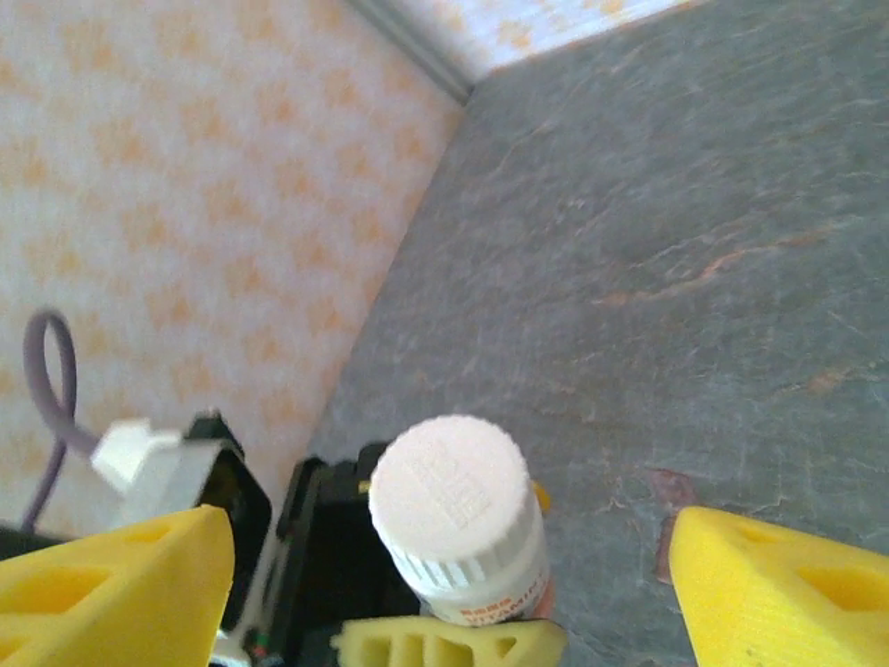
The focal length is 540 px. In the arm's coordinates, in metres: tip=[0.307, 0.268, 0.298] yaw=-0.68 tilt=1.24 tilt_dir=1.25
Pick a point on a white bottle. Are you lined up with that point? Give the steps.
White bottle: at (454, 510)
Going straight down, the gripper lands at: (882, 654)
Offset right in the picture ≈ -0.025 m
Offset up in the picture ≈ 0.015 m
Picture right, in the arm's axes = (cos(yaw), sin(yaw)) = (cos(-0.68), sin(-0.68)) = (0.778, -0.629)
Picture up, in the arm's axes = (-sin(yaw), cos(yaw)) = (0.629, 0.778)
Move = offset right * picture right + offset up * picture up = -0.025 * (0.778, -0.629) + 0.015 * (0.629, 0.778) = (-0.010, 0.027) m
Goal = tip + move = (0.307, 0.268) + (-0.010, 0.027) = (0.297, 0.295) m
Distance to move = sqrt((-0.010)^2 + 0.027^2) = 0.029 m
Lined up (within 0.02 m)? 0.029 >= 0.02, so no
